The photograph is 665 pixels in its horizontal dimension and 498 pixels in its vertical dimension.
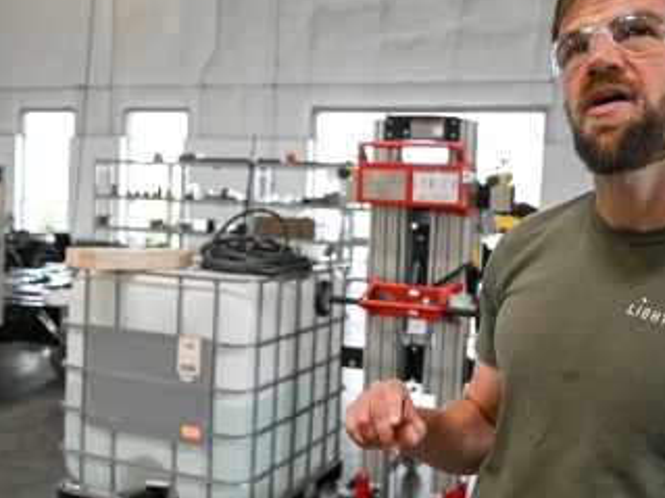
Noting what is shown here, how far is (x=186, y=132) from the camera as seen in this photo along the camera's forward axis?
11217 mm

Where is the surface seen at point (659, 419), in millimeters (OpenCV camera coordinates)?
(403, 211, 1037)

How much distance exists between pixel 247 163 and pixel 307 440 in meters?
5.41

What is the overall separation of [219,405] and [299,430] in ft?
1.84

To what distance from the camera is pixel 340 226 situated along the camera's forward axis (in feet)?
31.2

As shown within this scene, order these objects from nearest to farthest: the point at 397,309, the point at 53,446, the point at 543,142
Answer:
the point at 397,309 → the point at 53,446 → the point at 543,142

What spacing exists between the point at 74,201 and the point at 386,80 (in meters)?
4.90

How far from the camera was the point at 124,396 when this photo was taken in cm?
330

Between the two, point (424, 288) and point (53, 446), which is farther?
point (53, 446)

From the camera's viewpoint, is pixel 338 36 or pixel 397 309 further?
pixel 338 36

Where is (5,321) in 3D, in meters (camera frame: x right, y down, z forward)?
(-2.12, 0.47, 5.21)

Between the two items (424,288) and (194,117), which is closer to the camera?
(424,288)

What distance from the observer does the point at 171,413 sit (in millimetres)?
3238

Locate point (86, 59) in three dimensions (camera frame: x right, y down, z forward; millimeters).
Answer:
(-3550, -2735, 11592)

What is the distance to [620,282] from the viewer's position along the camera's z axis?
1.11 metres

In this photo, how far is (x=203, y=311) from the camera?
3.16 metres

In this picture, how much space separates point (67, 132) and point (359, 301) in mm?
9778

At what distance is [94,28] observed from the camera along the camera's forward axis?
11.5 m

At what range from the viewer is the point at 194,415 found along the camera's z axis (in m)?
3.20

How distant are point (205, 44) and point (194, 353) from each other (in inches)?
332

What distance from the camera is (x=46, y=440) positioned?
4559 millimetres

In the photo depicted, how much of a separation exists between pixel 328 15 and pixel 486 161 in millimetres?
2733

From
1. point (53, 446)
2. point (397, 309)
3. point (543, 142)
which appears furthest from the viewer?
point (543, 142)
